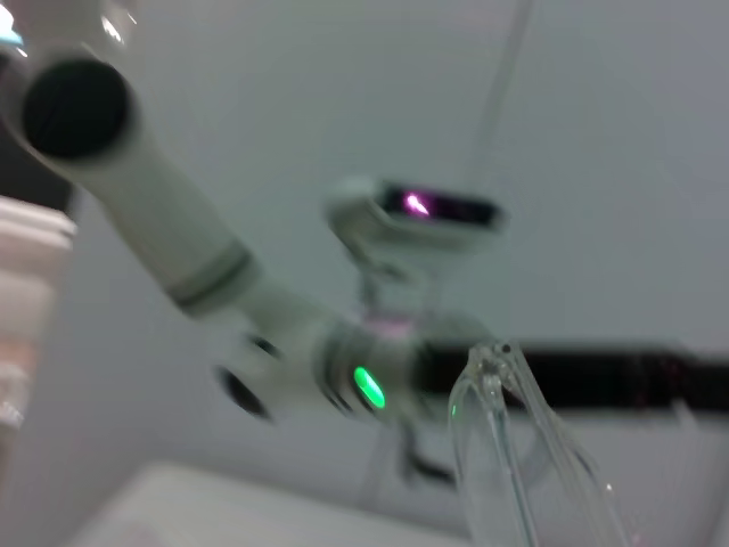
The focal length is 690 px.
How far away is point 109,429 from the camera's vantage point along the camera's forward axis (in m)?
0.713

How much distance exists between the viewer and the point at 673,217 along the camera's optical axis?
708 mm

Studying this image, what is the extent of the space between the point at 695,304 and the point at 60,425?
66.3 cm

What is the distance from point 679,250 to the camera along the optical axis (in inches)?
28.01

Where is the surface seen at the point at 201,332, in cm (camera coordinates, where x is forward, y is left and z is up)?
(70.6, 17.5, -5.7)

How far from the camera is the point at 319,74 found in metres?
0.690

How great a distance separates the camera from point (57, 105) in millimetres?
330

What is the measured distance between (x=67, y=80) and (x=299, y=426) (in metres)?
0.464

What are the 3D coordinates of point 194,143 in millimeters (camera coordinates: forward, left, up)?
(693, 178, 133)

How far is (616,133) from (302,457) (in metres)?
0.461

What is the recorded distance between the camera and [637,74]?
0.696 metres

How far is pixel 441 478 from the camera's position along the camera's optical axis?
0.725 meters

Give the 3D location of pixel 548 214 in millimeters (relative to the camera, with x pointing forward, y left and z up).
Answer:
(705, -180, 62)

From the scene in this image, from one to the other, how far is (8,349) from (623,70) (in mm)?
2941

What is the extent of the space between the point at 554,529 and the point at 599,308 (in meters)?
0.239

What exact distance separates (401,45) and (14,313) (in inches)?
128.72

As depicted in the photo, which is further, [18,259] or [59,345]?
[18,259]

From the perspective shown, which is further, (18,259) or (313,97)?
(18,259)

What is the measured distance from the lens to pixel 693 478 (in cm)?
73.4

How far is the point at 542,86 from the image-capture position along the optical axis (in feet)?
2.279
